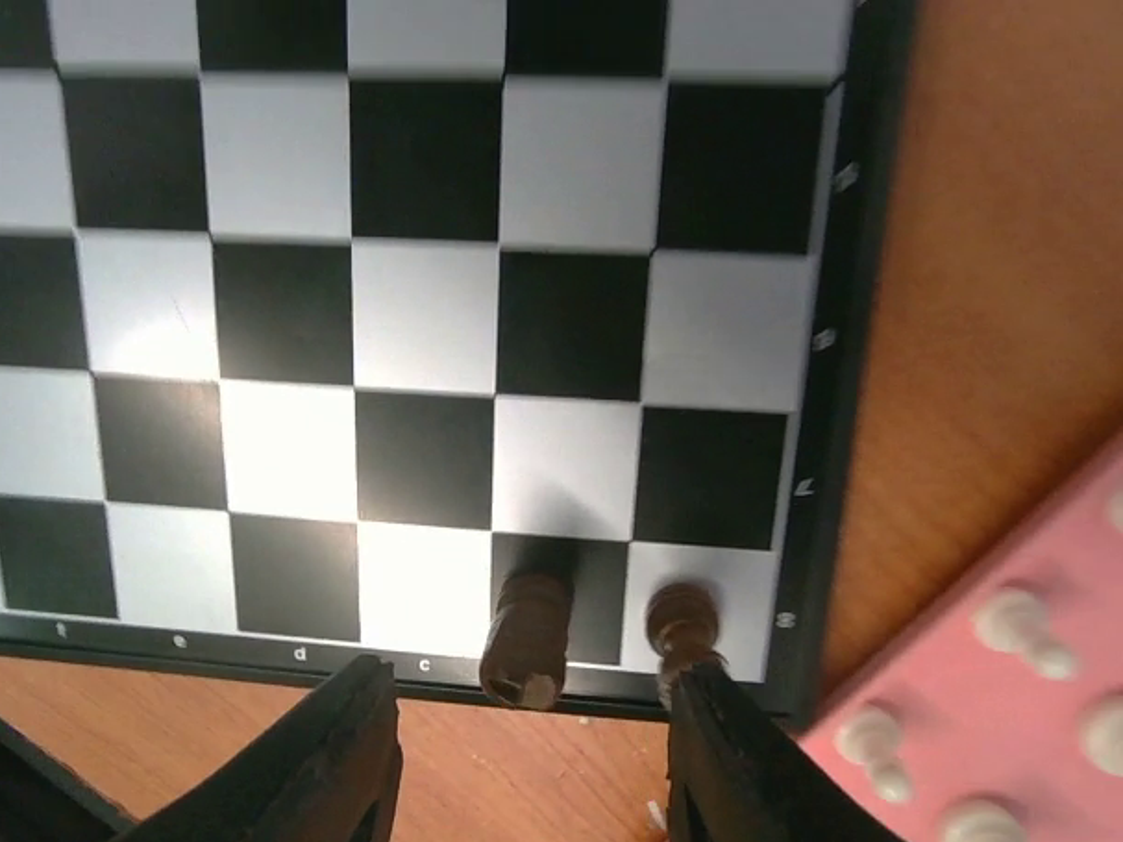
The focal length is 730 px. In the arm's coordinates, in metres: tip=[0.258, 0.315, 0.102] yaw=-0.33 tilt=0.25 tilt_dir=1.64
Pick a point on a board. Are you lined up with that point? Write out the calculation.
Board: at (356, 309)
Going straight down, the gripper lands at: (573, 525)
Offset right in the picture ≈ -0.048 m
Offset up in the picture ≈ 0.048 m
Picture right, in the arm's axes = (cos(yaw), sin(yaw)) = (cos(-0.33), sin(-0.33)) = (0.946, -0.324)
Picture up, in the arm's axes = (-sin(yaw), cos(yaw)) = (0.324, 0.946)
Move = offset right × picture right + offset up × picture up = -0.048 × (0.946, -0.324) + 0.048 × (0.324, 0.946) = (-0.030, 0.061) m
Target = tip + move = (0.258, 0.315) + (-0.030, 0.061) = (0.228, 0.376) m
Distance to move = √((-0.030)² + 0.061²) = 0.068 m
Lined up (within 0.02 m)? 0.068 ≥ 0.02, so no
